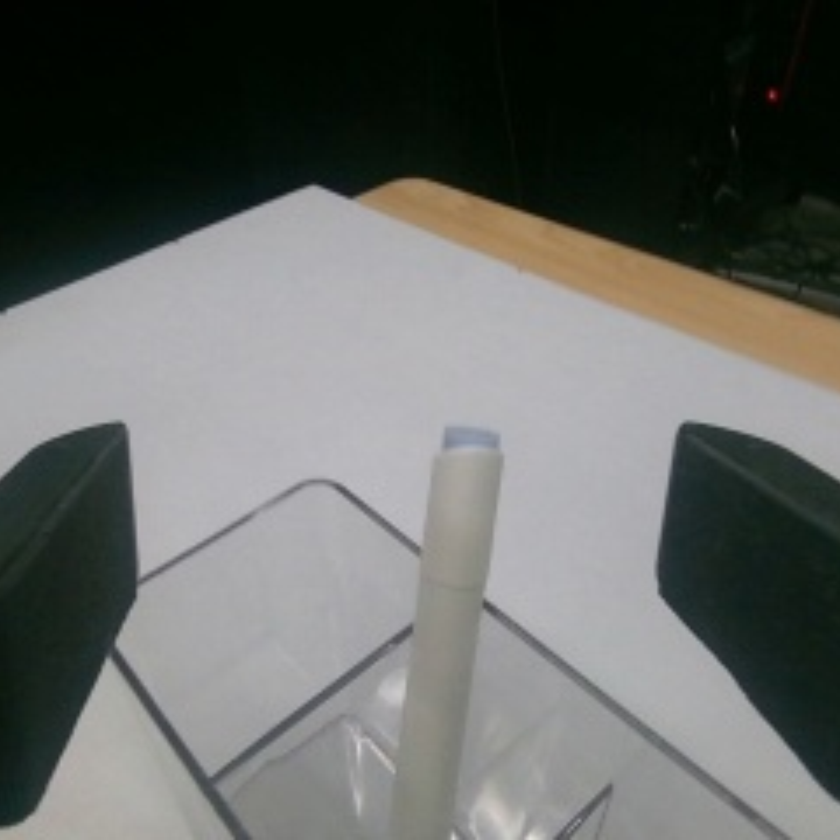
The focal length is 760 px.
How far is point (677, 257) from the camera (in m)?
1.674
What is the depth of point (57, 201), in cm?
60.8
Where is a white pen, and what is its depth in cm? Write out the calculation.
Position in the image: (449, 614)
Endpoints: (414, 631), (476, 639)
Span in the image = sqrt((476 - 414)^2 + (639 - 631)^2) = 63 px
Real span ≈ 1.2 cm
Depth = focal length * real span / span in the image = 760 * 1.2 / 63 = 14.5 cm
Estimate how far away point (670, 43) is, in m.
1.415
